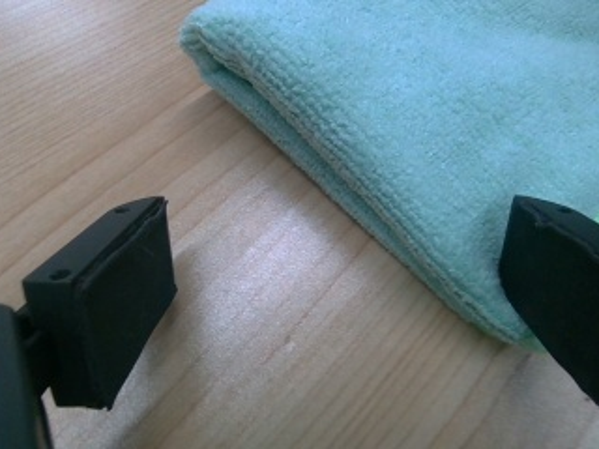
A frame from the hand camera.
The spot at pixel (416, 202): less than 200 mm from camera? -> yes
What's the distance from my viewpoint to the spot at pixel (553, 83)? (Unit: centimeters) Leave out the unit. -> 11.7
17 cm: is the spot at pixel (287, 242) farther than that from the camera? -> no
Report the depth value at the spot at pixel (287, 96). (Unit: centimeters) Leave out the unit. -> 9.8
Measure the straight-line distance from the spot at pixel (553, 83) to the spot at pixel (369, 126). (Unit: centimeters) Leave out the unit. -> 6.4
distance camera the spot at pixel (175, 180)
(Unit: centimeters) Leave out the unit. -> 11.9
